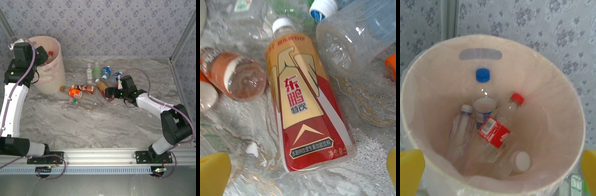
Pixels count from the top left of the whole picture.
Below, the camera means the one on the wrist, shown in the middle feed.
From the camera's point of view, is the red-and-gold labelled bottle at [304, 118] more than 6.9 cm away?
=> yep
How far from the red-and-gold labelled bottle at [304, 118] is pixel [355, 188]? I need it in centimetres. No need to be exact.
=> Just about 10 cm.
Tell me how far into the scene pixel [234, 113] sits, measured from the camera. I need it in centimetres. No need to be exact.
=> Roughly 26 cm from the viewpoint.
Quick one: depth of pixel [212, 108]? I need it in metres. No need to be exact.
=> The camera is 0.28 m from pixel [212, 108].
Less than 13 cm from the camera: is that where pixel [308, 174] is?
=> nope
